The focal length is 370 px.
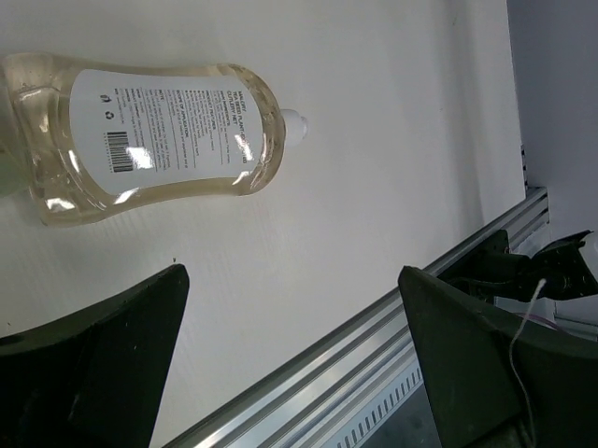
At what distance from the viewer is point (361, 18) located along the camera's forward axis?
375 mm

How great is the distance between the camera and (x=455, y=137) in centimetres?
49.8

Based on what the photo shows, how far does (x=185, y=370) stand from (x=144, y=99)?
0.630 feet

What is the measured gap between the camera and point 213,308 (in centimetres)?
28.4

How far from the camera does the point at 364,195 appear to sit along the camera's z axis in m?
0.388

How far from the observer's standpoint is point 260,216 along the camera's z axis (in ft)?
1.009

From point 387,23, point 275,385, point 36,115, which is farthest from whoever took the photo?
point 387,23

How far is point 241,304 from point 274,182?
10.7cm

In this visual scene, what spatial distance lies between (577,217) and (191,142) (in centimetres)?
76.8

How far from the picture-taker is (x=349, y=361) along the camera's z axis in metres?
0.384

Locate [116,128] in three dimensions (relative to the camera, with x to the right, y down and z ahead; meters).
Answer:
(-0.098, -0.053, 0.193)

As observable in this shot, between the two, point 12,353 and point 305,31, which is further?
point 305,31

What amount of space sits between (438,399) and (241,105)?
20.1 centimetres

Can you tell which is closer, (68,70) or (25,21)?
(68,70)

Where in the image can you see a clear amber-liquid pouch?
(150,135)

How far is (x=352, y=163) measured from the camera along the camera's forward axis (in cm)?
37.5

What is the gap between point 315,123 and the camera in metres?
0.341

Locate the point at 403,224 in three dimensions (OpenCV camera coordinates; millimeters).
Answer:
(122, -4, 432)
